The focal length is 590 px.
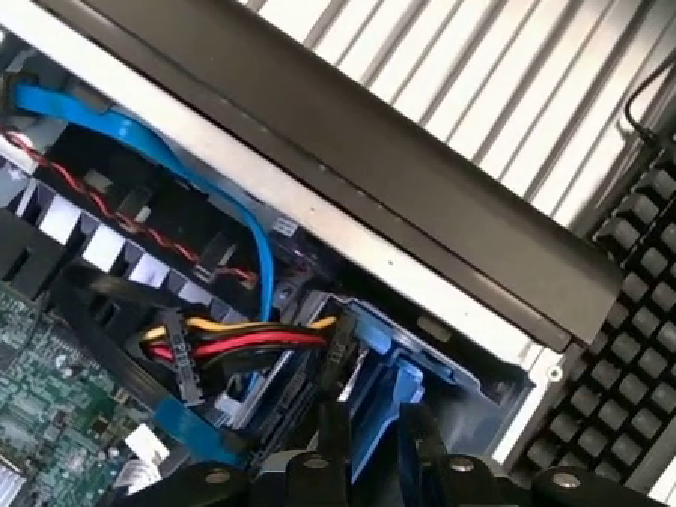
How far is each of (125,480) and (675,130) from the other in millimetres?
366

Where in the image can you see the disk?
[390, 408]

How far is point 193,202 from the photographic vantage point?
23.6 centimetres

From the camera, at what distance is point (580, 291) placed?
184 millimetres

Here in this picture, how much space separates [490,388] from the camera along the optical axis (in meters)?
0.19

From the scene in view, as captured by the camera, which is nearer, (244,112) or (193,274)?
(244,112)

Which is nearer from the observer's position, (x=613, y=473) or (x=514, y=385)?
(x=514, y=385)

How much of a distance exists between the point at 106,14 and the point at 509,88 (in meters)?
0.27

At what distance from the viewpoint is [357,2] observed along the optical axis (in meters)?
0.36

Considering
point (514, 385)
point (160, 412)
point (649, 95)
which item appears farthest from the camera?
point (649, 95)

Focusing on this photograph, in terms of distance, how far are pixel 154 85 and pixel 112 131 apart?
2.0 centimetres

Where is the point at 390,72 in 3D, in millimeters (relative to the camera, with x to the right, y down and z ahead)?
(32, -111, 363)

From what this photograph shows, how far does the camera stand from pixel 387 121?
179 mm

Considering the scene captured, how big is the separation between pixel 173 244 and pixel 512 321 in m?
0.12

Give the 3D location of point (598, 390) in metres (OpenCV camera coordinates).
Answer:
(0.149, 0.078, 0.337)

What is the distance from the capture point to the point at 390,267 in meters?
0.18

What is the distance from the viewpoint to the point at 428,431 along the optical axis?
138mm

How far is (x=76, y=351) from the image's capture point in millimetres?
308
